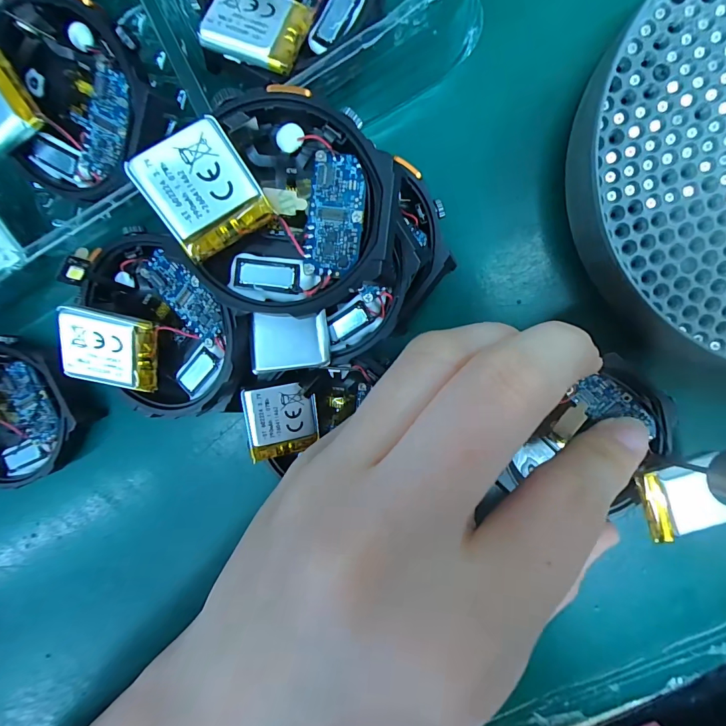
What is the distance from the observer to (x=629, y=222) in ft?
0.350

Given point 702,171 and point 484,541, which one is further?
point 702,171

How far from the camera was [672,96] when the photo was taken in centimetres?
10.2

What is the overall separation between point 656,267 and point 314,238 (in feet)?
0.309

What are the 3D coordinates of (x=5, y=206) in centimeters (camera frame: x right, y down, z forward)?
(-10.9, -4.8, 11.8)

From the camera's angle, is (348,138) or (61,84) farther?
(61,84)

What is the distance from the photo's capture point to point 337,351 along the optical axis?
108mm

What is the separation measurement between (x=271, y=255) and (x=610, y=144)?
9.6 centimetres

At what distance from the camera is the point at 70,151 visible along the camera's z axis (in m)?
0.111

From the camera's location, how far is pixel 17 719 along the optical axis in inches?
6.89

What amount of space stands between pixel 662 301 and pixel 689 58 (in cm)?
6.2

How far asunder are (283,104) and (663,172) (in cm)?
10.1

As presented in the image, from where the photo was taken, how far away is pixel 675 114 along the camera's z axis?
0.337ft

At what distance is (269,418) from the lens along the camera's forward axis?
0.373 ft

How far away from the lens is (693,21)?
0.100 metres

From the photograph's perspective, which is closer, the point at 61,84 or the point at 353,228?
the point at 353,228

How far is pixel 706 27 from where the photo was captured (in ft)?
0.326

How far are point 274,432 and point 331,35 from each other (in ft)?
0.360

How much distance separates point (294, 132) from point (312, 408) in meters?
0.073

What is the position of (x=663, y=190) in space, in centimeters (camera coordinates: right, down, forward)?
(8.1, -4.7, 10.5)

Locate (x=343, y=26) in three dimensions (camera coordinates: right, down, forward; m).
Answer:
(-0.005, -0.089, 0.102)
